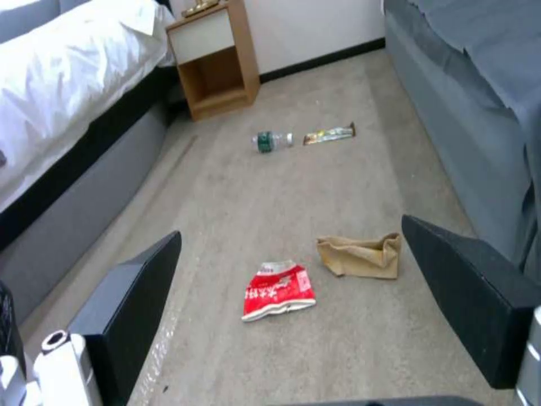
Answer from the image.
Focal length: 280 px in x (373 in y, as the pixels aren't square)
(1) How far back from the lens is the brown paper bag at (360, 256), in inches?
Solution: roughly 24.0 in
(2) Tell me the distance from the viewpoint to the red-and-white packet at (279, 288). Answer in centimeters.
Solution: roughly 64.1 cm
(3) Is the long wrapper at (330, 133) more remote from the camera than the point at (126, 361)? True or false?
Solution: true
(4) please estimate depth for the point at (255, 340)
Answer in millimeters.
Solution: roughly 590 mm
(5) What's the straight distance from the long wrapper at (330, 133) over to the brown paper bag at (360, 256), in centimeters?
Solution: roughly 59.6 cm
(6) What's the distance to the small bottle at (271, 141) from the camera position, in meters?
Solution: roughly 1.163 m
